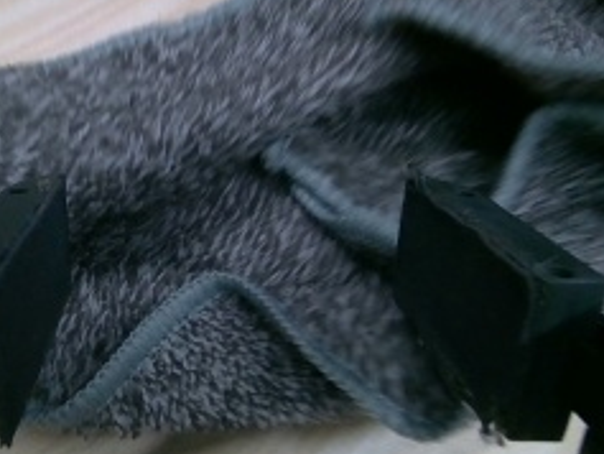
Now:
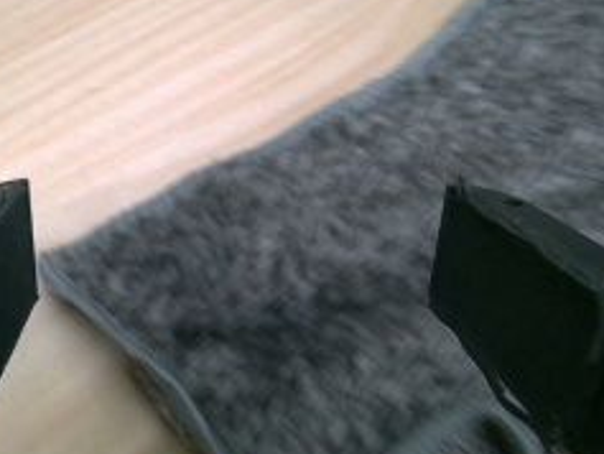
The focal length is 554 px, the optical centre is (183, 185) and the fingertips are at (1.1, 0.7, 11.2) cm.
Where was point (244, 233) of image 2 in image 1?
[1, 142]
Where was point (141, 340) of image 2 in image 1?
out of view
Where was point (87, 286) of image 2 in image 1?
out of view
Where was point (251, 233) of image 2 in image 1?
[10, 141]
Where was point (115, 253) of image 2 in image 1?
out of view
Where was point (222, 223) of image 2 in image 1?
out of view
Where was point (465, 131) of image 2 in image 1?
[286, 68]
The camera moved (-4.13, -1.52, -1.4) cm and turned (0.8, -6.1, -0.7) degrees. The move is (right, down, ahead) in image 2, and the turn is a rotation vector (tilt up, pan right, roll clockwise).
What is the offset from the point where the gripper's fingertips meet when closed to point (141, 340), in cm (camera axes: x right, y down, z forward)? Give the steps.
Same point in image 1: out of view, so can't triangulate
Estimated depth ~ 13.3 cm
Right of the camera = (x - centre x) * depth / focal length = (141 - 183) * 13.3 / 554 = -1.0 cm
Down from the camera = (y - centre y) * depth / focal length = (340 - 185) * 13.3 / 554 = 3.7 cm
From the fingertips = (right, down, depth) - fingertips = (-1.0, 3.7, 13.3) - (1.1, 0.7, 11.2) = (-2.1, 3.0, 2.1) cm
Between the fingers? no
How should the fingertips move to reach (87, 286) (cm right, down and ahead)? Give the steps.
Same point in image 1: out of view, so can't triangulate
Estimated depth ~ 13.9 cm
Right of the camera = (x - centre x) * depth / focal length = (87 - 183) * 13.9 / 554 = -2.4 cm
Down from the camera = (y - centre y) * depth / focal length = (286 - 185) * 13.9 / 554 = 2.5 cm
From the fingertips = (right, down, depth) - fingertips = (-2.4, 2.5, 13.9) - (1.1, 0.7, 11.2) = (-3.5, 1.8, 2.7) cm
Between the fingers? no
